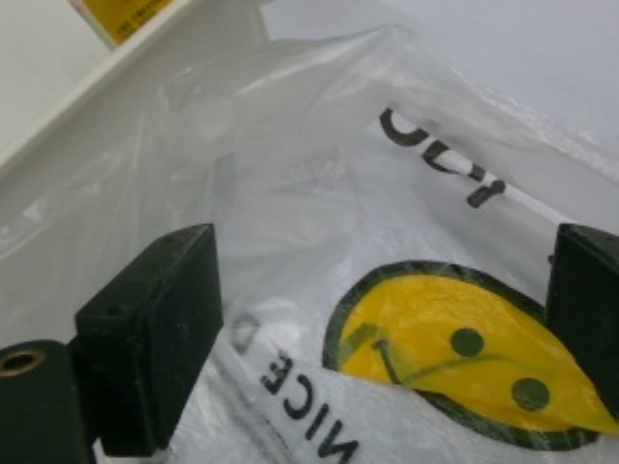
<question>How far away does pixel (117, 215) sit from the point where this was shot (centimeters)? No need to be exact. Spell it out.</question>
<answer>Eighteen centimetres</answer>
<question>If you stretched a string from pixel (108, 22) straight to pixel (529, 241), how long would it be (centimeters)? No need to be exact. Spell it out.</question>
<answer>Seventeen centimetres</answer>
<question>What's the distance to pixel (138, 172) from the camera position (centimeters)? No need to be exact. Spell it out.</question>
<answer>Eighteen centimetres</answer>
<question>Along the viewing direction, how far away is pixel (529, 241) (centimeters)? No need to be exact. Spell it out.</question>
<answer>Seventeen centimetres</answer>
